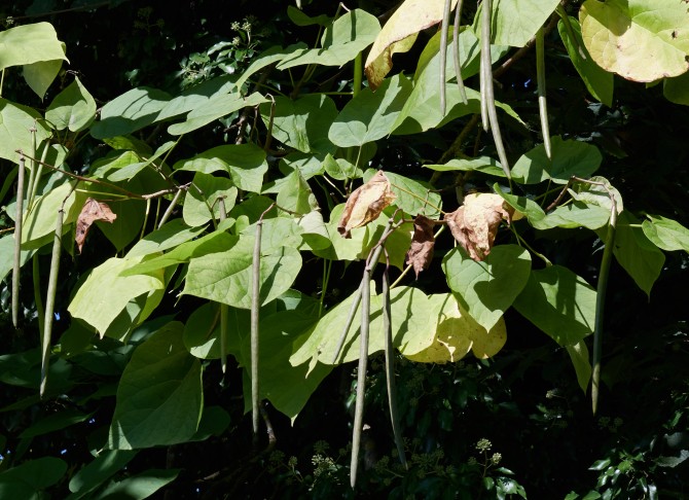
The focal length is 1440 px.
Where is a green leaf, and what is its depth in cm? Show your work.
Position in the image: (402, 328)
Edges: (294, 350), (429, 313)
Size in the image = sqrt((429 - 294)^2 + (350 - 313)^2) = 140 px
True size ≈ 20.7 cm
Distance = focal length * true size / size in the image = 1440 * 20.7 / 140 = 212.9 cm
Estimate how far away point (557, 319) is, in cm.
211.4
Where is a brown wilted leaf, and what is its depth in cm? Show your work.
Position in the image: (478, 222)
Edges: (464, 248), (496, 194)
Size in the image = sqrt((496 - 464)^2 + (248 - 194)^2) = 63 px
True size ≈ 8.9 cm
Distance = focal length * true size / size in the image = 1440 * 8.9 / 63 = 203.4 cm
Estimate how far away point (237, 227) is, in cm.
223.8
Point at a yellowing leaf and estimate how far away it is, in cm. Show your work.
Position in the image: (459, 334)
Edges: (435, 332), (506, 340)
Size in the image = sqrt((506 - 435)^2 + (340 - 332)^2) = 71 px
True size ≈ 10.9 cm
Distance = focal length * true size / size in the image = 1440 * 10.9 / 71 = 221.1 cm
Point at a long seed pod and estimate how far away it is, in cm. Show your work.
Position in the image: (255, 323)
Edges: (255, 438), (269, 206)
Size in the image = sqrt((269 - 255)^2 + (438 - 206)^2) = 232 px
True size ≈ 33.0 cm
Distance = focal length * true size / size in the image = 1440 * 33.0 / 232 = 204.8 cm
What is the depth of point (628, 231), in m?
2.23
